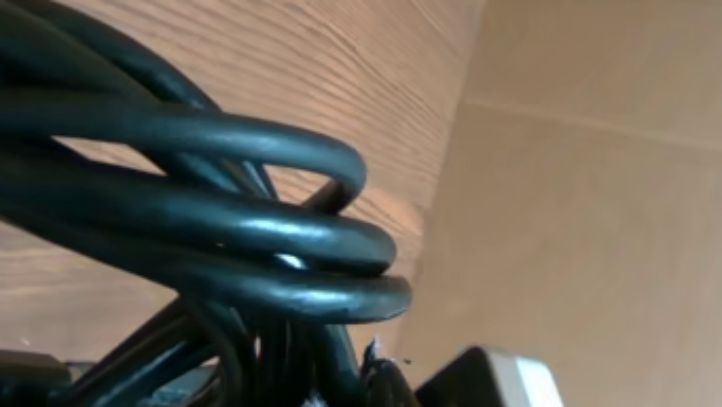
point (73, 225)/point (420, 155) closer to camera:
point (73, 225)
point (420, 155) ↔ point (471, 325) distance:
23.2 centimeters
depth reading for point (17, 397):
11.9 centimeters
